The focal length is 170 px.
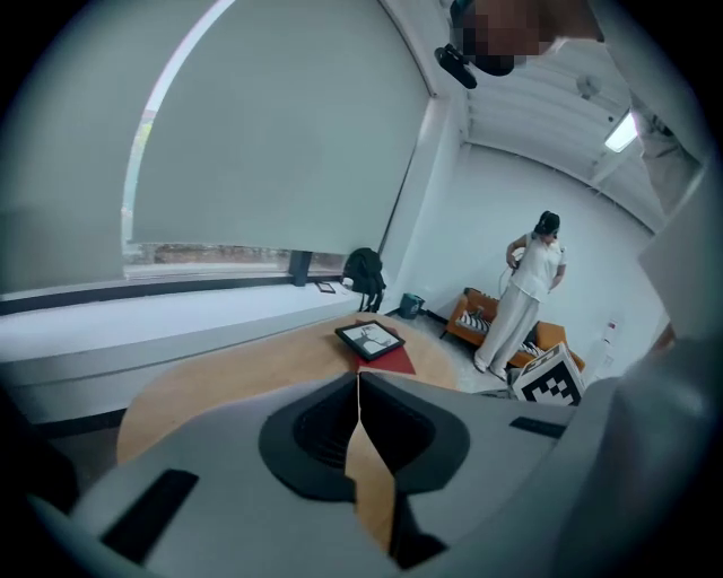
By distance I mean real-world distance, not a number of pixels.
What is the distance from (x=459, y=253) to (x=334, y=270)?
1.781 m

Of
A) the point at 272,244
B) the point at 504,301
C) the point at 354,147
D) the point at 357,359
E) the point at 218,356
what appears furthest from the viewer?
the point at 504,301

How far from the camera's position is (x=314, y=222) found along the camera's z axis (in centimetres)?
88.0

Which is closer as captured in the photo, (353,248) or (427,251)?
(353,248)

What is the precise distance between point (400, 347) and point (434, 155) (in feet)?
5.615

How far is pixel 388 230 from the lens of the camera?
1589 mm

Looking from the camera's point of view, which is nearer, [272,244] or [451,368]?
[451,368]

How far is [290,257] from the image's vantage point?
99.2cm

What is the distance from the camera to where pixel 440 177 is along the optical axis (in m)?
1.521

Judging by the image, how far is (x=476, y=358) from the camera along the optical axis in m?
1.435

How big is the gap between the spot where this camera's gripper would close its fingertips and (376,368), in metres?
0.347

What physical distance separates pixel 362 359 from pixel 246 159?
797 mm

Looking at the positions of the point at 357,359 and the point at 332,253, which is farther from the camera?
the point at 332,253

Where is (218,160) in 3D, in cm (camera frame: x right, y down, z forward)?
(-47.4, -45.0, 40.1)

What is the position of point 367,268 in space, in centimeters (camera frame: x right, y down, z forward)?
(8.3, -17.1, 124.8)

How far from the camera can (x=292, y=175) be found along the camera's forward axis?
2.131 feet

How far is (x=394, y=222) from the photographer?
154.6cm

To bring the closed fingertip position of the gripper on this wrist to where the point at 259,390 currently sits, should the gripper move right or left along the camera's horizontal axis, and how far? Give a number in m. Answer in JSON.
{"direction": "left", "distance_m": 0.204}

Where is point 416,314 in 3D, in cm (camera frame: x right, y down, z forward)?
(77.1, 30.1, 211.3)

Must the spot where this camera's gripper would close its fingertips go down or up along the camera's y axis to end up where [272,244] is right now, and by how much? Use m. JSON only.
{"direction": "up", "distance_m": 0.272}

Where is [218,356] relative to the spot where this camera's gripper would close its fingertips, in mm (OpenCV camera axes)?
(-329, 99, 209)

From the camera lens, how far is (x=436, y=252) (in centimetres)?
226.2

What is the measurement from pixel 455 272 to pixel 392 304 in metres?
1.104

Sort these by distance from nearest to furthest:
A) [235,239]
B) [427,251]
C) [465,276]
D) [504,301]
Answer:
[235,239] → [504,301] → [465,276] → [427,251]

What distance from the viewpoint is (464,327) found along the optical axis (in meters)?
1.570

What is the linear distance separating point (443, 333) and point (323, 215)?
1785 mm

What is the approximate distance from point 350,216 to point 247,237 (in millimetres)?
677
